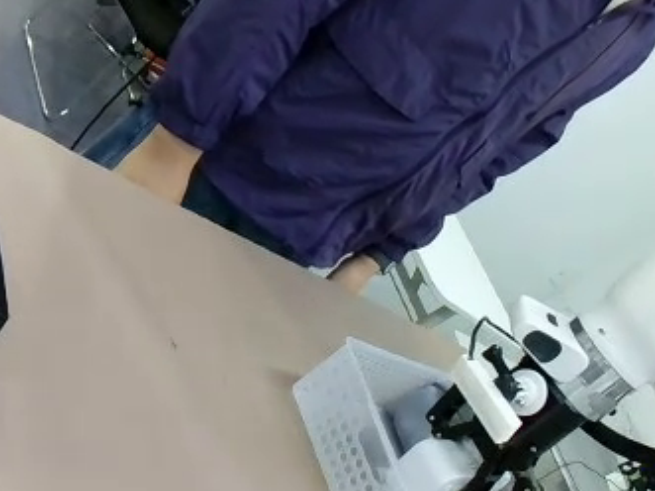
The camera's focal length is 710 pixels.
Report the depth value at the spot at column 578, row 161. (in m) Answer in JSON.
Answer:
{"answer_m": 3.194}
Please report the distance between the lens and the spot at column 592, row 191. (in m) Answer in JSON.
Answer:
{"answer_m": 3.398}
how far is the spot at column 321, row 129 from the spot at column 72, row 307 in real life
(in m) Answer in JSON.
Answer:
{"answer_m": 0.363}
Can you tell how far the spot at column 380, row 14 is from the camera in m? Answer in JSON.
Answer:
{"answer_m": 0.692}
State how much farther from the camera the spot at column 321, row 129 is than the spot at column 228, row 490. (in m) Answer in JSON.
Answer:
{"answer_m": 0.255}
